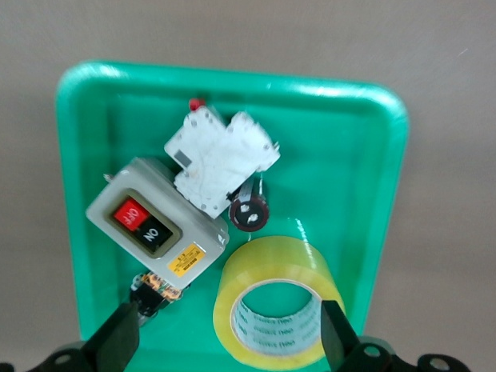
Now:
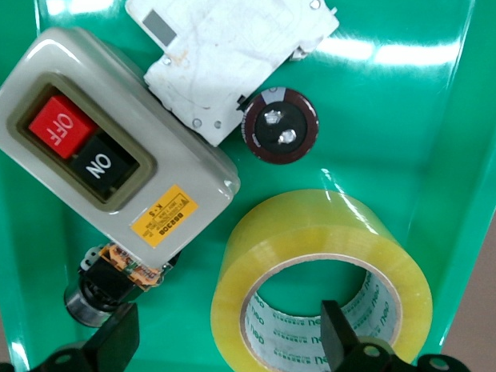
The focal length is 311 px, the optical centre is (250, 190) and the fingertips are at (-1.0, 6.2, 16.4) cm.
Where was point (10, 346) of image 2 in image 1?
[82, 337]
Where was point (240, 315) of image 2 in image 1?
[231, 316]
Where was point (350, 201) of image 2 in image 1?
[298, 244]
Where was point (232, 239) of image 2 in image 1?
[225, 268]
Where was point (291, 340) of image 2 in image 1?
[265, 333]
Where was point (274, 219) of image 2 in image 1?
[250, 258]
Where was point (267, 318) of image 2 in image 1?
[250, 319]
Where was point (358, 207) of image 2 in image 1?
[302, 249]
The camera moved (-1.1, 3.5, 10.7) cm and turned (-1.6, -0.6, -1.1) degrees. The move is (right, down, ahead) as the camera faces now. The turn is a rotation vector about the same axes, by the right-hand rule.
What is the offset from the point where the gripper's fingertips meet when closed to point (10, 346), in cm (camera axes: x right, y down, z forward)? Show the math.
In image 1: (82, 337)
Lens distortion: small
Without the rotation = (82, 337) rotated by (1.6, 0.6, 1.1) degrees = (86, 323)
Shift in x = 86 - 10 = 76 px
Pixels from centre = 86 - 250 = -164 px
Depth = (focal length × move right - pixels from centre × move ahead) / shift = (311 × (-1.1) - (-164) × 10.7) / 76 = (-342.1 - (-1754.8)) / 76 = 1412.7 / 76 = 18.6 cm
Right of the camera ≈ -14.5 cm
Down from the camera ≈ 9.4 cm
Offset = (right, down, depth) - fingertips = (-14.5, 9.4, 18.6) - (-1.0, 6.2, 16.4) = (-13.5, 3.2, 2.2) cm
Between the fingers? no
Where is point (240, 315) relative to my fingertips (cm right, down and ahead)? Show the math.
In image 1: (231, 316)
Lens distortion: small
Without the rotation = (231, 316) rotated by (1.6, 0.6, 1.1) degrees = (232, 306)
Shift in y = 306 - 315 = -9 px, too small to triangulate
Depth ≈ 15.6 cm
Right of the camera = (x - centre x) × depth / focal length = (240 - 250) × 15.6 / 311 = -0.5 cm
Down from the camera = (y - centre y) × depth / focal length = (315 - 190) × 15.6 / 311 = 6.3 cm
Offset = (right, down, depth) - fingertips = (-0.5, 6.3, 15.6) - (-1.0, 6.2, 16.4) = (0.5, 0.1, -0.8) cm
Between the fingers? yes
